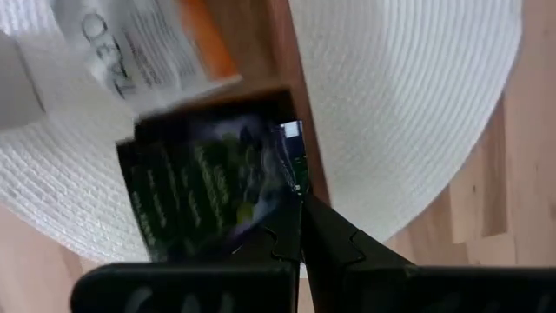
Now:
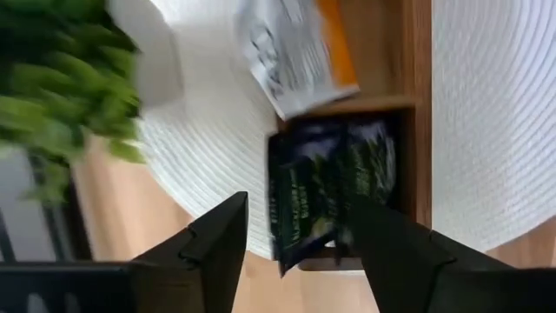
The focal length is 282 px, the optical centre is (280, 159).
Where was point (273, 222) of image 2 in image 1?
[148, 243]
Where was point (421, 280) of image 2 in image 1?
on the gripper
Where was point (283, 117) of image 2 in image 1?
[136, 118]
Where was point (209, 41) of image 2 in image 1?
[68, 48]
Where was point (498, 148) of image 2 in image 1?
[389, 129]
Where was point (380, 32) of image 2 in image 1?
[257, 25]
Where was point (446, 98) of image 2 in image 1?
[333, 86]
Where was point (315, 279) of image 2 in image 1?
hidden
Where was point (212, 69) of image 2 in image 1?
[77, 81]
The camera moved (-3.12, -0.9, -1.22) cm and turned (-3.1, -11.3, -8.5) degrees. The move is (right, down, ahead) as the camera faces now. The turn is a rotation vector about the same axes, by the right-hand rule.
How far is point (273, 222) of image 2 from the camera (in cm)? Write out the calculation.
Same point in image 1: (148, 243)
Lens distortion: small
With the camera's turn undone = (148, 243) rotated by (3.1, 11.3, 8.5) degrees = (203, 207)
Disparity in x = 203 - 273 = -70 px
Pixels from centre = 203 - 280 = -77 px
Depth = (focal length * move right - pixels from centre * move ahead) / disparity = (282 * (-3.12) - (-77) * (-1.22)) / (-70) = (-879.84 - 93.94) / (-70) = -973.78 / (-70) = 13.9 cm
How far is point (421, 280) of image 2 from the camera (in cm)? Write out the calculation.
Same point in image 1: it moves with the camera, so can't triangulate
Estimated depth ~ 6.4 cm
